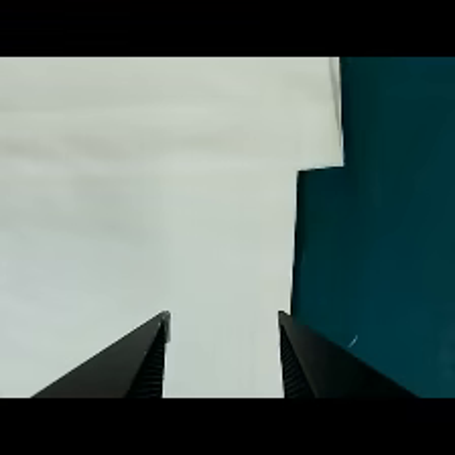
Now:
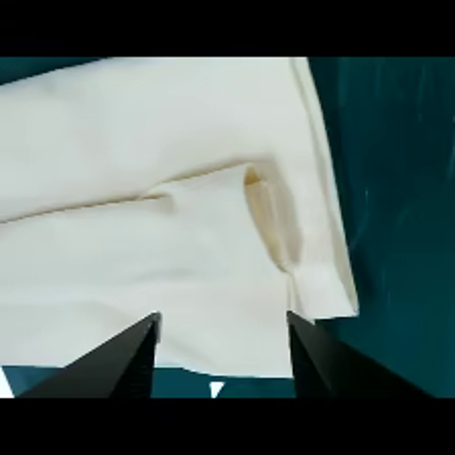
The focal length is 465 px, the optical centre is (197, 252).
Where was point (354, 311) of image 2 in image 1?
moved
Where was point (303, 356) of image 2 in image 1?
on the gripper
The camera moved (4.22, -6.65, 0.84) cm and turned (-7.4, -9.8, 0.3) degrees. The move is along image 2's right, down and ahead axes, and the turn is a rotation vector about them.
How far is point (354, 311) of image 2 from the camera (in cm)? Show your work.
Same point in image 1: it moved, so can't triangulate
Depth by eye: about 23.4 cm
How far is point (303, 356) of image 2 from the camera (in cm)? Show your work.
Same point in image 1: it moves with the camera, so can't triangulate
Depth by eye: about 14.1 cm
